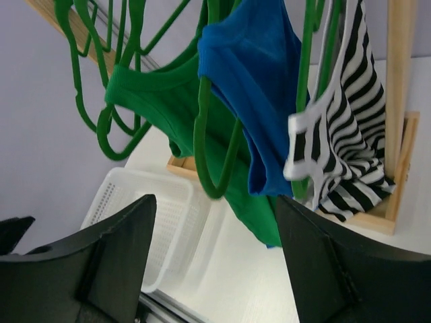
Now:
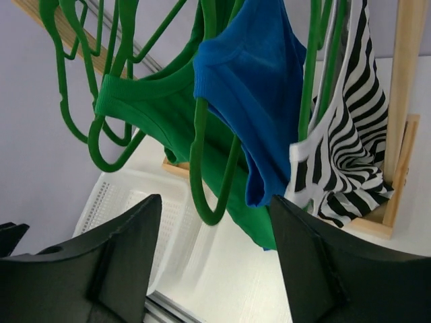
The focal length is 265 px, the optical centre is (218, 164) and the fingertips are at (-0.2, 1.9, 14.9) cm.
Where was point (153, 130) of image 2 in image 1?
[159, 121]
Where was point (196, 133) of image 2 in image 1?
[200, 109]
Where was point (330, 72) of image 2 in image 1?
[328, 58]
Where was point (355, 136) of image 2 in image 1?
[354, 125]
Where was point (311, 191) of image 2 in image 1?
[310, 166]
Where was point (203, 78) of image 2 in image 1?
[206, 57]
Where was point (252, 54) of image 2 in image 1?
[253, 42]
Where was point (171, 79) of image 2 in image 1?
[176, 72]
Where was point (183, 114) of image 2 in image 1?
[188, 107]
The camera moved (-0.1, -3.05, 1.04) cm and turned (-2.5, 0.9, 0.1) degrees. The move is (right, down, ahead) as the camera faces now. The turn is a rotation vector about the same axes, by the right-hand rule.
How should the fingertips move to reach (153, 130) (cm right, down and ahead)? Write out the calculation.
Match in image 1: (159, 121)
Lens distortion: small
With the camera's turn undone = (159, 121) rotated by (2.5, -0.9, -0.1) degrees = (154, 109)
Parallax in y = 109 − 130 = -21 px
Pixels from centre = 109 − 164 = -55 px
Depth = (focal length × move down − pixels from centre × move ahead) ÷ parallax = (265 × (-3.05) − (-55) × 1.04) ÷ (-21) = (-808.25 − (-57.2)) ÷ (-21) = -751.05 ÷ (-21) = 35.8 cm
Right of the camera = (x − centre x) × depth ÷ focal length = (153 − 218) × 35.8 ÷ 265 = -8.8 cm
Down from the camera = (y − centre y) × depth ÷ focal length = (130 − 164) × 35.8 ÷ 265 = -4.6 cm
Offset = (right, down, depth) − fingertips = (-8.8, -4.6, 35.8) − (-0.2, 1.9, 14.9) = (-8.6, -6.5, 20.9) cm
Between the fingers? no
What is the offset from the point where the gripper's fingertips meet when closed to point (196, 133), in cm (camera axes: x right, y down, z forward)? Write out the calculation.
Match in image 1: (200, 109)
Lens distortion: small
With the camera's turn undone = (200, 109) rotated by (2.5, -0.9, -0.1) degrees = (196, 97)
Parallax in y = 97 − 133 = -36 px
Pixels from centre = 97 − 164 = -67 px
Depth = (focal length × move down − pixels from centre × move ahead) ÷ parallax = (265 × (-3.05) − (-67) × 1.04) ÷ (-36) = (-808.25 − (-69.68)) ÷ (-36) = -738.57 ÷ (-36) = 20.5 cm
Right of the camera = (x − centre x) × depth ÷ focal length = (196 − 218) × 20.5 ÷ 265 = -1.7 cm
Down from the camera = (y − centre y) × depth ÷ focal length = (133 − 164) × 20.5 ÷ 265 = -2.4 cm
Offset = (right, down, depth) − fingertips = (-1.7, -2.4, 20.5) − (-0.2, 1.9, 14.9) = (-1.5, -4.3, 5.6) cm
Between the fingers? no
